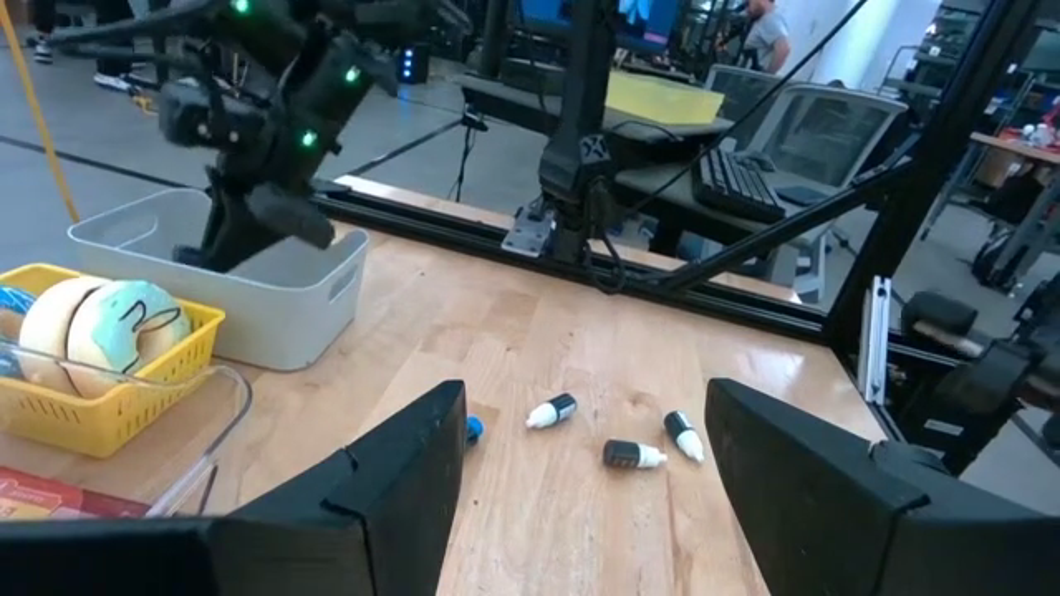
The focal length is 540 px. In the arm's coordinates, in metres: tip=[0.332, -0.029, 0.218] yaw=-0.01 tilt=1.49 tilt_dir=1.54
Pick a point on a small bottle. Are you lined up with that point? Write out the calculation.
Small bottle: at (557, 408)
Going straight down, the gripper lands: below the image
Error right in the image ≈ 0.053 m
Error up in the image ≈ 0.276 m
Image right, in the arm's axes = (cos(yaw), sin(yaw)) = (cos(-0.01), sin(-0.01)) = (1.000, -0.010)
Image up, in the arm's axes = (-sin(yaw), cos(yaw)) = (0.010, 1.000)
Move = error right × image right + error up × image up = 0.053 × (1.000, -0.010) + 0.276 × (0.010, 1.000) = (0.056, 0.275) m
Goal = tip + move = (0.332, -0.029) + (0.056, 0.275) = (0.388, 0.246) m
Distance to move = √(0.056² + 0.275²) = 0.281 m
Lined up (within 0.02 m)? 0.281 ≥ 0.02, so no
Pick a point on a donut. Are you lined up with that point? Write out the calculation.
Donut: at (130, 323)
Going straight down, the gripper lands: below the image
Error right in the image ≈ -0.236 m
Error up in the image ≈ 0.200 m
Image right, in the arm's axes = (cos(yaw), sin(yaw)) = (cos(-0.01), sin(-0.01)) = (1.000, -0.010)
Image up, in the arm's axes = (-sin(yaw), cos(yaw)) = (0.010, 1.000)
Move = error right × image right + error up × image up = -0.236 × (1.000, -0.010) + 0.200 × (0.010, 1.000) = (-0.234, 0.202) m
Goal = tip + move = (0.332, -0.029) + (-0.234, 0.202) = (0.098, 0.173) m
Distance to move = √((-0.234)² + 0.202²) = 0.309 m
Lined up (within 0.02 m)? 0.309 ≥ 0.02, so no
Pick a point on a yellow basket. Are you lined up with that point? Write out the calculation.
Yellow basket: at (83, 424)
Going straight down, the gripper lands: below the image
Error right in the image ≈ -0.238 m
Error up in the image ≈ 0.158 m
Image right, in the arm's axes = (cos(yaw), sin(yaw)) = (cos(-0.01), sin(-0.01)) = (1.000, -0.010)
Image up, in the arm's axes = (-sin(yaw), cos(yaw)) = (0.010, 1.000)
Move = error right × image right + error up × image up = -0.238 × (1.000, -0.010) + 0.158 × (0.010, 1.000) = (-0.236, 0.160) m
Goal = tip + move = (0.332, -0.029) + (-0.236, 0.160) = (0.096, 0.131) m
Distance to move = √((-0.236)² + 0.160²) = 0.285 m
Lined up (within 0.02 m)? 0.285 ≥ 0.02, so no
